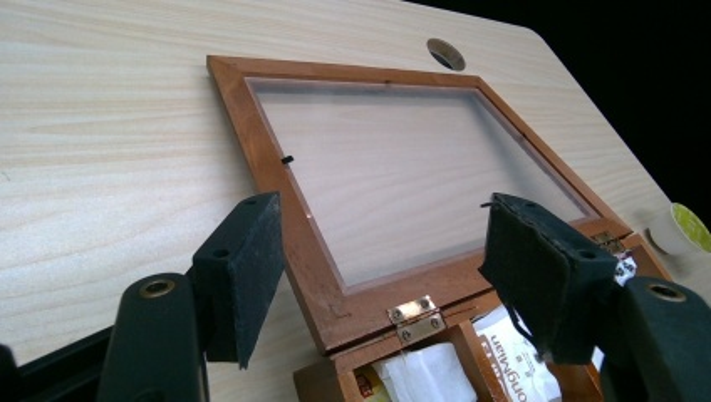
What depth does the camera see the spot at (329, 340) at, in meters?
0.134m
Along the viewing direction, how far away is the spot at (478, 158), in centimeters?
32.0cm
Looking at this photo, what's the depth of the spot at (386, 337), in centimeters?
14.4cm
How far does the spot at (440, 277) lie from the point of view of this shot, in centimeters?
17.2cm
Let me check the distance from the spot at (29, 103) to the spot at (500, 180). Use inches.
12.7in
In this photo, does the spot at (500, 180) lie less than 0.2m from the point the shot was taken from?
No
